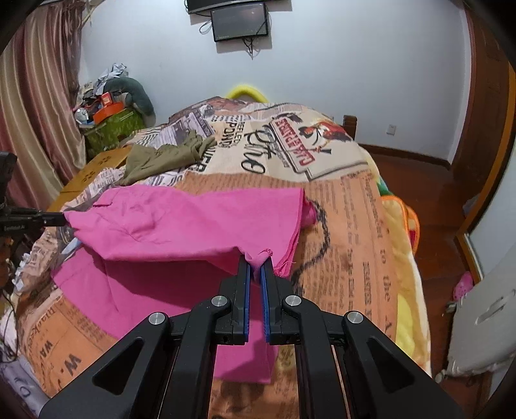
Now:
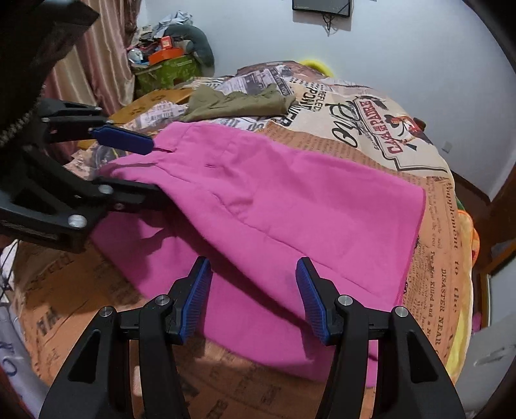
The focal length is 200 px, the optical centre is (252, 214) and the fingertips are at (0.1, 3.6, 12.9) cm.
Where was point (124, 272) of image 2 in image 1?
[84, 312]
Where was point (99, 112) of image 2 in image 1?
[37, 212]
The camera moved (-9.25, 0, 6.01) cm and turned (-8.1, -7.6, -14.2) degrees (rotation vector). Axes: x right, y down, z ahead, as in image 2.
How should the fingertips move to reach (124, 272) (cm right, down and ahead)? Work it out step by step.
Match in image 1: (84, 312)
Lens distortion: too large to triangulate
Estimated depth ≈ 11.1 cm
Right of the camera ≈ -8.6 cm
Down from the camera ≈ 4.0 cm
Offset = (right, down, depth) - fingertips = (-8.6, 4.0, 11.1) - (0.1, 3.6, 12.9) = (-8.7, 0.4, -1.8) cm
Between the fingers? no
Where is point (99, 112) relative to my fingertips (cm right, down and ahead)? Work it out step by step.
Match in image 1: (37, 212)
Lens distortion: too large to triangulate
Estimated depth ≈ 12.0 cm
Right of the camera ≈ -13.5 cm
Down from the camera ≈ -9.0 cm
Offset = (right, down, depth) - fingertips = (-13.5, -9.0, 12.0) - (0.1, 3.6, 12.9) = (-13.6, -12.6, -0.9) cm
Between the fingers? no
